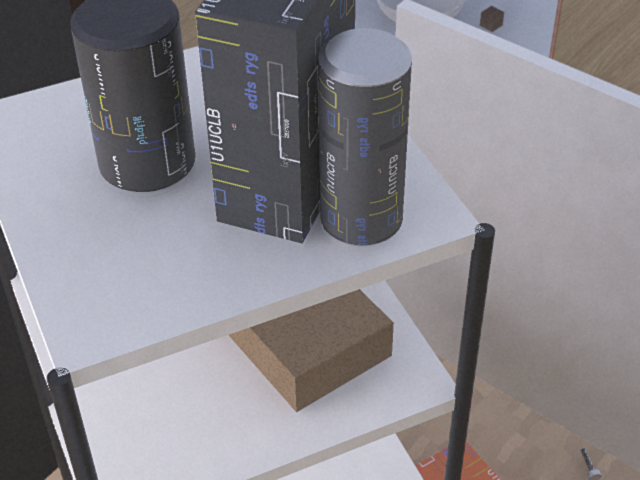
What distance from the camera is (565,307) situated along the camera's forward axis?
1.532 metres

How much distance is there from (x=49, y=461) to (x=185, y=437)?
43.68 inches

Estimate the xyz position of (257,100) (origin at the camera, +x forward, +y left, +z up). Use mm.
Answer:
(651, 36, 80)

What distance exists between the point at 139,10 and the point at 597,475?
30.15 inches

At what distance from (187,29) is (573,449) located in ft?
7.412

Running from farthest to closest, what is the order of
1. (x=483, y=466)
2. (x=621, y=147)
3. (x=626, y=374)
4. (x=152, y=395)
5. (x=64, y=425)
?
(x=626, y=374) > (x=621, y=147) > (x=483, y=466) > (x=152, y=395) > (x=64, y=425)

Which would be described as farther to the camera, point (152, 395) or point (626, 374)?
point (626, 374)

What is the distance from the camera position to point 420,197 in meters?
0.751

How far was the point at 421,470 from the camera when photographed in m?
1.144

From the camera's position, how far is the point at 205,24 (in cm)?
62.6

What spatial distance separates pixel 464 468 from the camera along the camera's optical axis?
1146 millimetres

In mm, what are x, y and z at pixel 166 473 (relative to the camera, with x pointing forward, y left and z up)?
(806, 109, -166)

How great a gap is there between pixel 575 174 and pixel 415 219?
694 millimetres

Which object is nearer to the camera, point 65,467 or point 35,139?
point 35,139

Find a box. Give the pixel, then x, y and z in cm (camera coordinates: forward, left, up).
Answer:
(266,107), at (65.2, 3.1, 7.6)

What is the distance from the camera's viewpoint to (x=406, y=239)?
28.50 inches

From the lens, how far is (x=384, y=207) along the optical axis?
69.5 cm

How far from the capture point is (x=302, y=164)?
67.8cm
